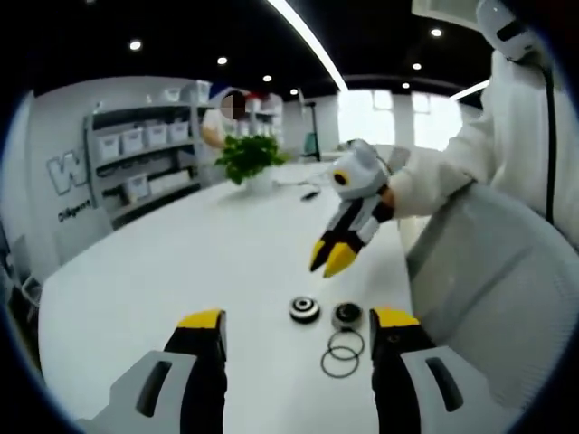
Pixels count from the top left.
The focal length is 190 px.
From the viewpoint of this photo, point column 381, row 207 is twenty-four centimetres away.
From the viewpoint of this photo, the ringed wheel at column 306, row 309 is twenty-four centimetres away.
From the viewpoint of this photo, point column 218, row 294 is thirty centimetres away.
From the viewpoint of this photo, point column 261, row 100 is three hundred fifty-eight centimetres away.
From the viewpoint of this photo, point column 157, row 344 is nineteen centimetres away.
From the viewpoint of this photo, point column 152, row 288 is thirty-one centimetres away.
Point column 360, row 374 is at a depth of fifteen centimetres.
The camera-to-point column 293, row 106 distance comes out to four hundred forty-nine centimetres.
